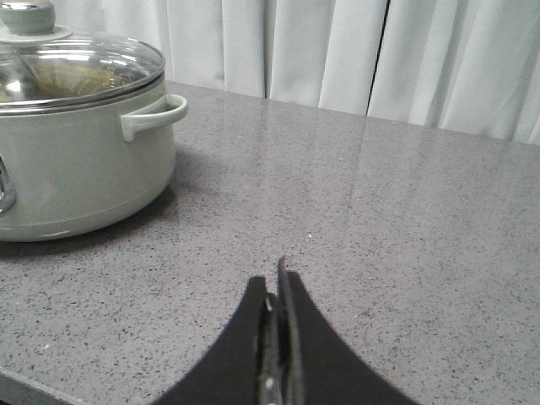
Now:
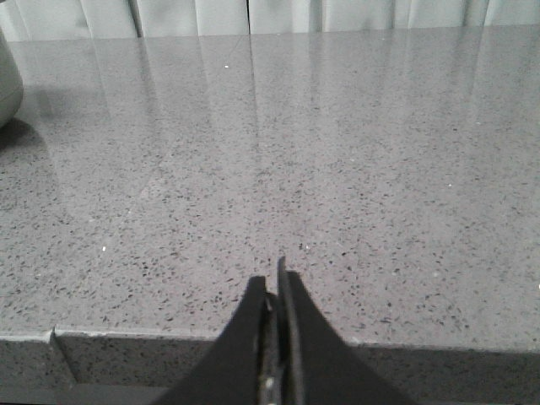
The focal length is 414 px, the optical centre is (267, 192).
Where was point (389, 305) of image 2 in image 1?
out of view
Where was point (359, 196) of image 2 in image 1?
[448, 370]
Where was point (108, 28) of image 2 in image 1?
[241, 84]
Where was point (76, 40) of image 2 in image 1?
[211, 88]
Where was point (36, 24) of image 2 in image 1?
[182, 69]
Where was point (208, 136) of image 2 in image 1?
[318, 249]
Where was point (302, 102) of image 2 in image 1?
[407, 226]
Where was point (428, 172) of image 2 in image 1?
[518, 359]
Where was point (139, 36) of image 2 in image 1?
[265, 97]
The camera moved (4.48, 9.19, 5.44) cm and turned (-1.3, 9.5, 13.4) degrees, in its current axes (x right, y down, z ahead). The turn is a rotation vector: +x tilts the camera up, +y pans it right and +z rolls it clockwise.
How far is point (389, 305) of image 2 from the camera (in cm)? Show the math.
In image 1: out of view, so can't triangulate
Depth by eye ≈ 19.4 cm
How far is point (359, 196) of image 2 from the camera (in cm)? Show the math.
In image 1: (448, 370)
Lens distortion: small
Without the rotation = (448, 370) rotated by (1.3, -9.5, -13.4) degrees = (402, 313)
Shift in y = 313 - 196 = 117 px
Pixels from centre = 313 - 192 = 121 px
Depth = (focal length · move down - pixels from centre · move ahead) / shift = (414 · 9.19 - 121 · 5.44) / 117 = (3804.66 - 658.24) / 117 = 3146.42 / 117 = 26.9 cm
